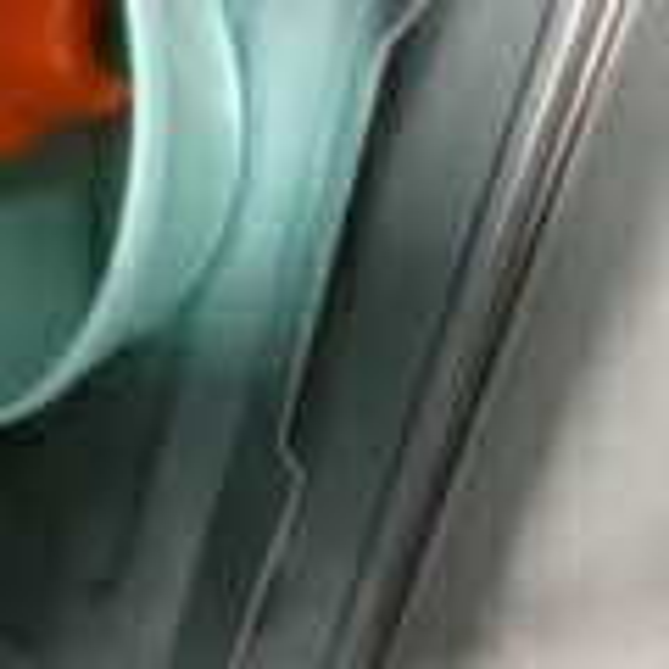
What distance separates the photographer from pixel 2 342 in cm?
19.8

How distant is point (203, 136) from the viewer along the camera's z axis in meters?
0.163

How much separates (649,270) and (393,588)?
0.390 ft

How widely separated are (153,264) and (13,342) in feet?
0.197

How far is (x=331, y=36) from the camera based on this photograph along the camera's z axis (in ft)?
0.558

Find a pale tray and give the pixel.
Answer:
[298,309]

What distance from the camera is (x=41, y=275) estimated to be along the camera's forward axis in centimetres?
21.3

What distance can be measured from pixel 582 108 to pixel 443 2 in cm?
4.4

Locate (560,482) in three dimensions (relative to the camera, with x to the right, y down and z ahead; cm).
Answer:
(5.9, 3.6, 25.0)

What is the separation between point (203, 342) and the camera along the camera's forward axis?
200mm

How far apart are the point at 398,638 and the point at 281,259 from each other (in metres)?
0.145

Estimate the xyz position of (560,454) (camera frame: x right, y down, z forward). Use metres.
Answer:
(0.059, 0.028, 0.249)

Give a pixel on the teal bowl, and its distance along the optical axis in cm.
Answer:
[97,264], 20.7 cm

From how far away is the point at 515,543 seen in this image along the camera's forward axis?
10.17 inches

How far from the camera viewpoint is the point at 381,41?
15.3 cm

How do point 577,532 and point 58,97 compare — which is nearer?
point 58,97

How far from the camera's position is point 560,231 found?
24.2 cm
